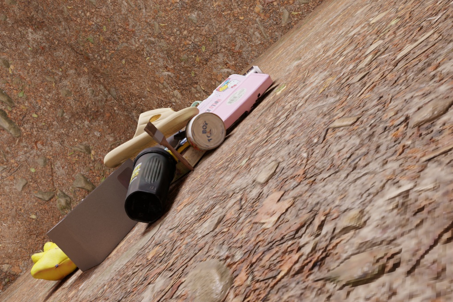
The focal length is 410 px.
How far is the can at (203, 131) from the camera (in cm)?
92.7
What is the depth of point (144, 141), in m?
0.935
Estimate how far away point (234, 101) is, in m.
1.022
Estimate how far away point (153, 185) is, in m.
0.789
